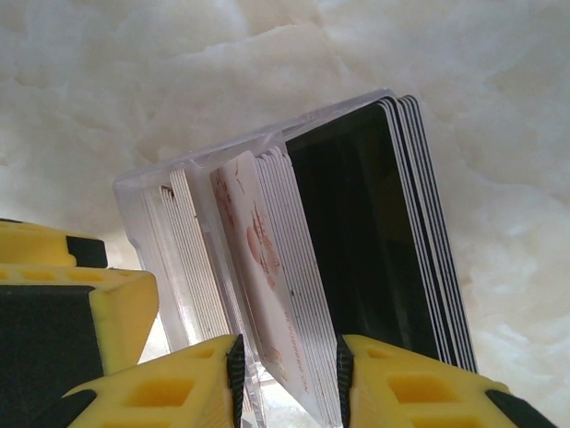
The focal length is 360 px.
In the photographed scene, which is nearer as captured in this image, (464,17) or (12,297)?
(12,297)

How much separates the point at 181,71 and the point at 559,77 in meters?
0.160

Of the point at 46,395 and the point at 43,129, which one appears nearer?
the point at 46,395

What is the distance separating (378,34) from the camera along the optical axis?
151 millimetres

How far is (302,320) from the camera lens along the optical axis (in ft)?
0.332

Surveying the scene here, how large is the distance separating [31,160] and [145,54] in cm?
8.4

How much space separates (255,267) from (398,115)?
61mm

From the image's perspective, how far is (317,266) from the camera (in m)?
0.105

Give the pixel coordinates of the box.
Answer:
[146, 197]

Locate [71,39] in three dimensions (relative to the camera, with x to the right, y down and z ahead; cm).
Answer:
(-10.4, -8.5, 17.6)

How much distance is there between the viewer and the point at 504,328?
15.7cm

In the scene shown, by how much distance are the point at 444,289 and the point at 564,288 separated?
0.102 meters

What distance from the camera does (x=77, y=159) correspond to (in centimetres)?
18.4

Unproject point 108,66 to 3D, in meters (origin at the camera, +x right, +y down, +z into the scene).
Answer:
(-0.085, -0.071, 0.175)

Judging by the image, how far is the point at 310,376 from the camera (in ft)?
0.340

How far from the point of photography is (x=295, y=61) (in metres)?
0.159

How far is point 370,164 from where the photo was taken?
0.093 meters

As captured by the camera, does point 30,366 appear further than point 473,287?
No
